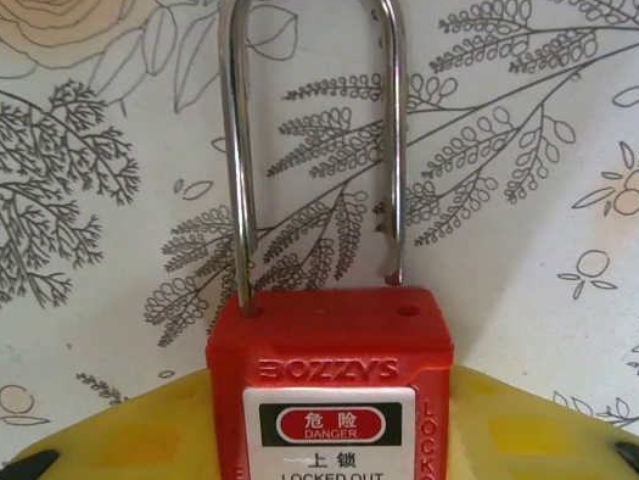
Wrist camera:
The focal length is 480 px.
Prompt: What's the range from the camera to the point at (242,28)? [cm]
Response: Approximately 7.8 centimeters.

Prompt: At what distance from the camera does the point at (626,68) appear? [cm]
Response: Approximately 7.8 centimeters.

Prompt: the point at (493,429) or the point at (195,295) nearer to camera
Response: The point at (493,429).

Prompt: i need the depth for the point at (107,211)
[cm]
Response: Approximately 8.9 centimeters.

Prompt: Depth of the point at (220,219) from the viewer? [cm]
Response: Approximately 8.8 centimeters.

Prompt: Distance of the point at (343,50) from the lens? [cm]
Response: Approximately 7.9 centimeters.

